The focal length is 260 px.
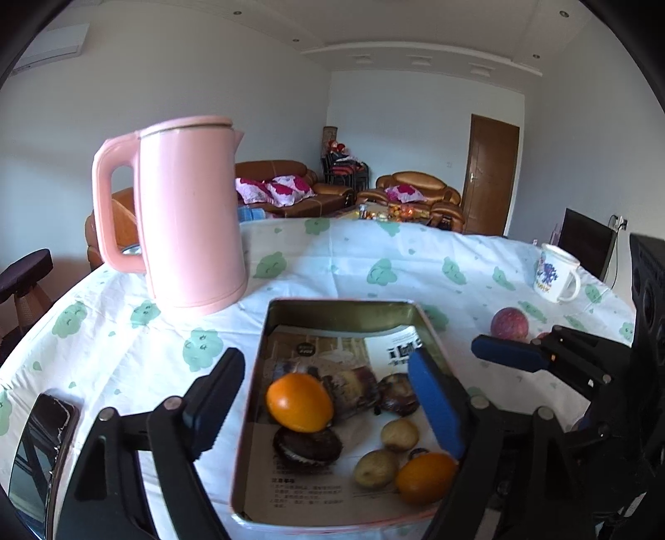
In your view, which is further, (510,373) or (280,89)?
(280,89)

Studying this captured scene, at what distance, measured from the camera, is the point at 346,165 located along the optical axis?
151.03 inches

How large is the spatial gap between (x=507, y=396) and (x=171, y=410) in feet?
0.892

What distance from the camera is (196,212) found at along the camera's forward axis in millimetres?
242

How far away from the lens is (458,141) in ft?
10.705

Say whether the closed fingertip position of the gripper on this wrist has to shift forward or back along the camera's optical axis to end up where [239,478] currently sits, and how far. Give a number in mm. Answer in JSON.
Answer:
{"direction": "back", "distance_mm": 30}

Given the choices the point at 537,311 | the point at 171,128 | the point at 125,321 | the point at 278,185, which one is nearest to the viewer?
the point at 171,128

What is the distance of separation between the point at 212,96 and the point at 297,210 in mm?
1690

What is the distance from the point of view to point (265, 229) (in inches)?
16.53

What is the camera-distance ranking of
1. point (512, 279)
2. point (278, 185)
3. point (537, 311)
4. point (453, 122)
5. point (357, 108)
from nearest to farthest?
point (537, 311) → point (512, 279) → point (278, 185) → point (453, 122) → point (357, 108)

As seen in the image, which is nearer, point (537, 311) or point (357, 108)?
point (537, 311)

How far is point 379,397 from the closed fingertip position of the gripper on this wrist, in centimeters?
7.6

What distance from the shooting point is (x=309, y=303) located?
250mm

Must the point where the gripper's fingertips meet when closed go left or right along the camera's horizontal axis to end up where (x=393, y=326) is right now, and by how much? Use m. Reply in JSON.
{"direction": "right", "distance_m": 0.074}

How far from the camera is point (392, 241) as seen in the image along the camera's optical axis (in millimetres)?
439

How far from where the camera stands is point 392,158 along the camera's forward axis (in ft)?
12.701

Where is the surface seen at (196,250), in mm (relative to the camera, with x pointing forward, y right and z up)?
(258, -145, 38)

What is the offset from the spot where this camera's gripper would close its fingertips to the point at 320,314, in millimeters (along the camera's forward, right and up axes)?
(127, -5, 4)

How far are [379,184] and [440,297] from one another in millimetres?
3874

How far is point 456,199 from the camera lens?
3.305 meters

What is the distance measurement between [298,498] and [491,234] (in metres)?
4.637

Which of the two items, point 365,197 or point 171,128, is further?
point 365,197

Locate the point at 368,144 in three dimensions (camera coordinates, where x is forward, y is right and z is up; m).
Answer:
(3.948, 0.765, 2.465)

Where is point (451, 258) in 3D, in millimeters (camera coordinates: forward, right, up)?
(439, 241, 50)

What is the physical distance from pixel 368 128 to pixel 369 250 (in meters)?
4.389

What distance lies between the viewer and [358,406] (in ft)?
0.528

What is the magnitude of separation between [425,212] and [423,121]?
192.1 centimetres
